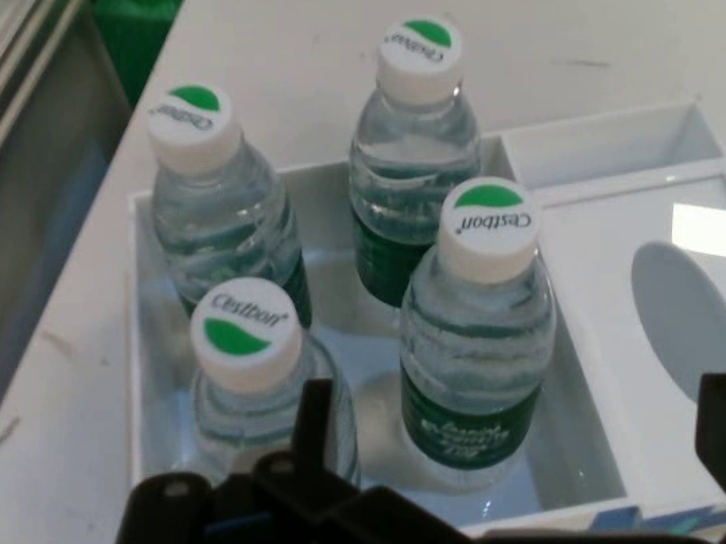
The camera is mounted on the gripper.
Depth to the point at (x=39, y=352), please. 45.5 centimeters
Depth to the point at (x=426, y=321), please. 29.1 centimeters
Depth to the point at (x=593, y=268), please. 37.6 centimeters
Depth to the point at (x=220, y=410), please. 26.6 centimeters
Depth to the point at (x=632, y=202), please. 39.4 centimeters
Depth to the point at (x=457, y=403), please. 31.4 centimeters
